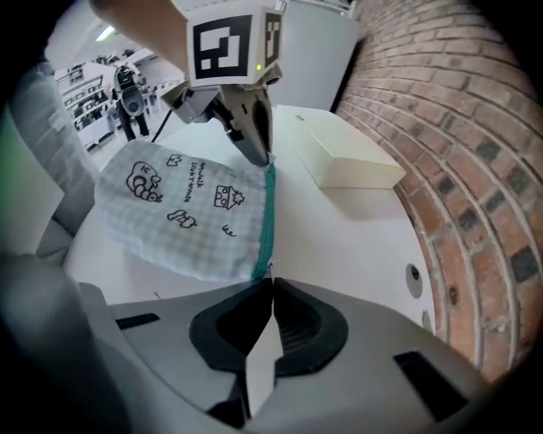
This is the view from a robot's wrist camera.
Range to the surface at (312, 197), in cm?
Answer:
About 17.9 cm.
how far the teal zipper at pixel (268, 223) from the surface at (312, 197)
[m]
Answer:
About 0.090 m.
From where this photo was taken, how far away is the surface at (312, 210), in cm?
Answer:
About 16.5 cm.
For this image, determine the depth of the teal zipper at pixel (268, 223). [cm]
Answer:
About 12.1 cm.
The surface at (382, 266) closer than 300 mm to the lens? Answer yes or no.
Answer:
Yes.
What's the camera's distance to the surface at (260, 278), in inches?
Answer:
About 4.3 in.
